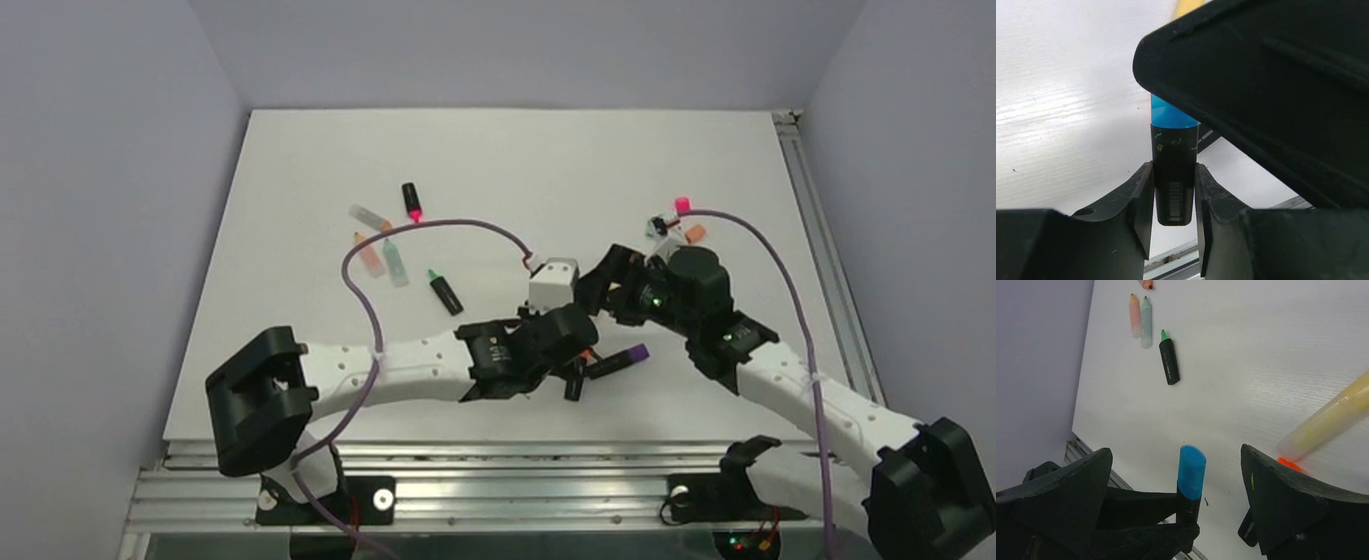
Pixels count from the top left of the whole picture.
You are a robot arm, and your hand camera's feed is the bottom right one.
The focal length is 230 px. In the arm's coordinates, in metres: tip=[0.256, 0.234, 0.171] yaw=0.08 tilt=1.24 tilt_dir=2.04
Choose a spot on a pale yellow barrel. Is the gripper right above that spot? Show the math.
Pale yellow barrel: at (1334, 417)
Where the gripper would land: (1198, 452)
Offset right in the image ≈ 0.059 m
Offset up in the image ≈ 0.029 m
Image right, in the arm's axes = (cos(yaw), sin(yaw)) = (cos(0.08), sin(0.08)) = (0.997, 0.080)
Image up, in the arm's axes = (-sin(yaw), cos(yaw)) = (-0.080, 0.997)
Move = offset right × image right + offset up × image up = 0.059 × (0.997, 0.080) + 0.029 × (-0.080, 0.997) = (0.057, 0.034) m
New position = tip + move = (0.256, 0.234) + (0.057, 0.034) = (0.313, 0.268) m
Distance to move = √(0.057² + 0.034²) = 0.066 m
Lined up (within 0.02 m)? 0.066 ≥ 0.02, so no
